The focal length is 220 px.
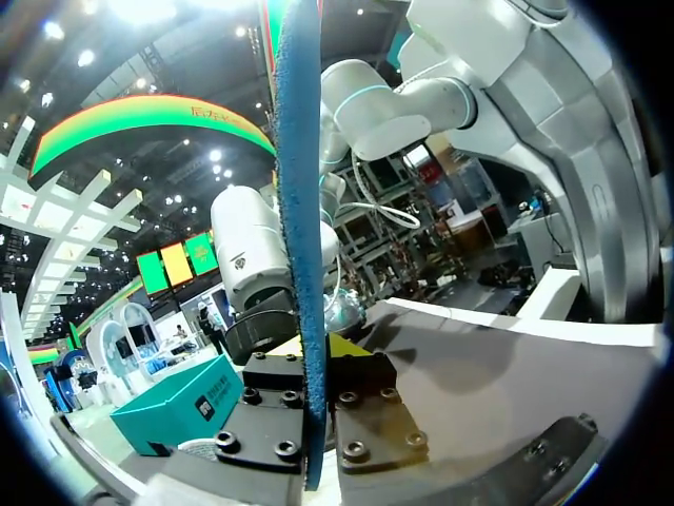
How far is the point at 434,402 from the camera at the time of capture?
0.764ft

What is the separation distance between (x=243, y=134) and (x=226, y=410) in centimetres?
536.6

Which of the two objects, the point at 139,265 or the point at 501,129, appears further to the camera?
the point at 139,265

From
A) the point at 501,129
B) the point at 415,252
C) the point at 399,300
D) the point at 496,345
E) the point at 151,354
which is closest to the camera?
the point at 496,345

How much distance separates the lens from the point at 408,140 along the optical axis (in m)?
0.340

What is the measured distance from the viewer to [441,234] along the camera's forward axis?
2653 millimetres

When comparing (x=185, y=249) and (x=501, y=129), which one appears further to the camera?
(x=185, y=249)

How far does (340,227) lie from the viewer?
2.410 m

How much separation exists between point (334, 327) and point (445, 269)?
107.82 inches

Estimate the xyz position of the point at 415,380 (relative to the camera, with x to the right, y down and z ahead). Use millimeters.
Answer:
(146, 216, 310)

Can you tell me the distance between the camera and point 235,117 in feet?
13.732

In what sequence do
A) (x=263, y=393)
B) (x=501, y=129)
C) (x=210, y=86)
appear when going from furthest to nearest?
(x=210, y=86) > (x=501, y=129) > (x=263, y=393)

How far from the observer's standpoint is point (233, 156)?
5317mm

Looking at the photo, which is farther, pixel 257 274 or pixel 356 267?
pixel 356 267

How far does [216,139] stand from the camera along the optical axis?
4.435 meters

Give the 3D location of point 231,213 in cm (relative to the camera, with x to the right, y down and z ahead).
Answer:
(-13.8, -5.4, 29.1)

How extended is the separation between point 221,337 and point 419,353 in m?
4.996

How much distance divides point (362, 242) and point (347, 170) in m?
0.855

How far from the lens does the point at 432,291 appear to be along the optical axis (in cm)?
281.6

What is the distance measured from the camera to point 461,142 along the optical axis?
0.421 meters

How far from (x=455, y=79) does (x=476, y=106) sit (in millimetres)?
73

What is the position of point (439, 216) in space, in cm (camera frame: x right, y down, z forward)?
(142.6, -44.9, 259.6)

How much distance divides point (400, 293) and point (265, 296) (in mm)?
2661
